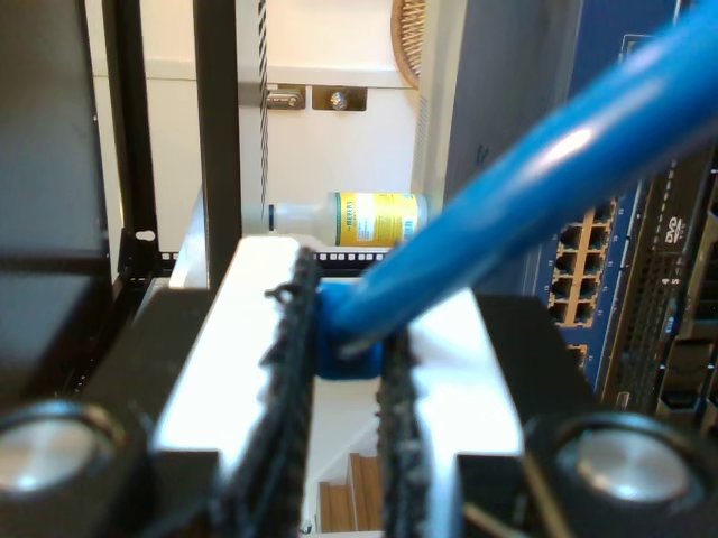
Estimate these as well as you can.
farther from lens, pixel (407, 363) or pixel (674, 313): pixel (674, 313)
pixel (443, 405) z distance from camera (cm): 7.1
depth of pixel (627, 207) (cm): 34.2
